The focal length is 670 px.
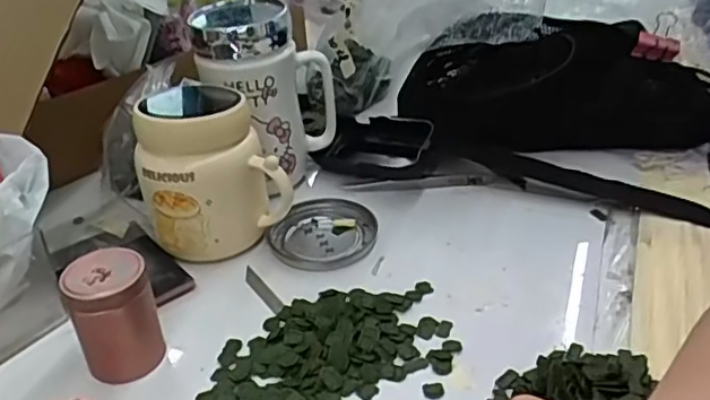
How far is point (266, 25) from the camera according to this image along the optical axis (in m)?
0.490

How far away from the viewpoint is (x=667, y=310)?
0.402 metres

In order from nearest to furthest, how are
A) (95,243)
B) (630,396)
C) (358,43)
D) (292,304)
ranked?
(630,396), (292,304), (95,243), (358,43)

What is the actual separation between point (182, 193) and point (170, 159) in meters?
0.023

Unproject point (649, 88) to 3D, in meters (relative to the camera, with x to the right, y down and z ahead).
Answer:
(0.246, -0.093, 0.559)

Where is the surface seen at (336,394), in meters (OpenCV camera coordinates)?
(-0.010, 0.106, 0.366)

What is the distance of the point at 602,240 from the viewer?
0.485 m

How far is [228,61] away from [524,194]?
9.80 inches

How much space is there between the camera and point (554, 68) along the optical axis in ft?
1.731

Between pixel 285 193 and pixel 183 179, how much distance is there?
0.070 meters

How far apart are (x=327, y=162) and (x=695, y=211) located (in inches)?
11.27

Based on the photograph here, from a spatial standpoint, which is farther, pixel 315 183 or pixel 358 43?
pixel 358 43

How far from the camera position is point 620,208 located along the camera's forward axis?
0.506 metres

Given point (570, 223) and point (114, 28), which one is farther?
point (114, 28)

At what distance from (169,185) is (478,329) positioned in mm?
218

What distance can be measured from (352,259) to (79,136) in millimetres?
269

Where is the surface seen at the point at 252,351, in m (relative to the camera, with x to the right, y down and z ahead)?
(-0.061, 0.090, 0.398)

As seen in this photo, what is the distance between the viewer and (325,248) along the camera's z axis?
1.594 feet

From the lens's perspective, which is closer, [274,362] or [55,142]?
[274,362]

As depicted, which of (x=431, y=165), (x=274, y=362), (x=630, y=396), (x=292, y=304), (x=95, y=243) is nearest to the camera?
(x=630, y=396)

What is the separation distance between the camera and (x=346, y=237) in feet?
1.618

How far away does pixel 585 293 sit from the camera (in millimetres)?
428

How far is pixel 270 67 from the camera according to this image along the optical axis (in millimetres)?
488
